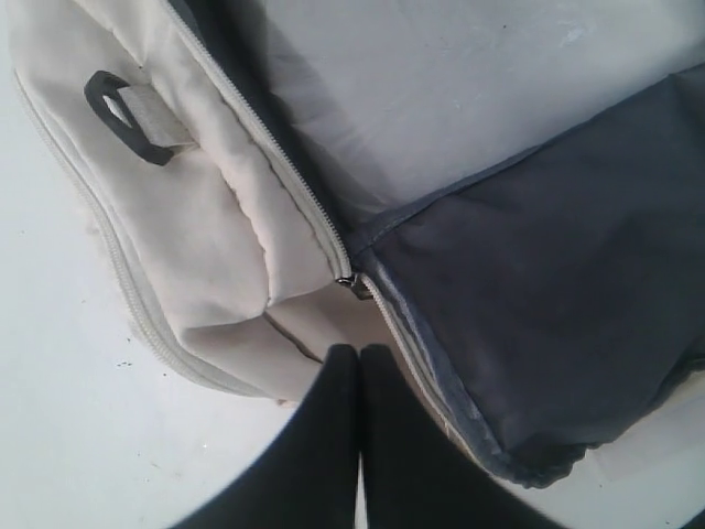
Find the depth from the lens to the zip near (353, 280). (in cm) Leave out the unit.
24.6
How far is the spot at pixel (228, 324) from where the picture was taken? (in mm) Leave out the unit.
221
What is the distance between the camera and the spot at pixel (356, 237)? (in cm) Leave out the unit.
25.0
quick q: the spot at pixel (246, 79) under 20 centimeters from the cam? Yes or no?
No.
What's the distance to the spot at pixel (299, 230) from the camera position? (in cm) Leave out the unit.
22.1
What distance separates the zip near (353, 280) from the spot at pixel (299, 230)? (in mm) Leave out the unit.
40
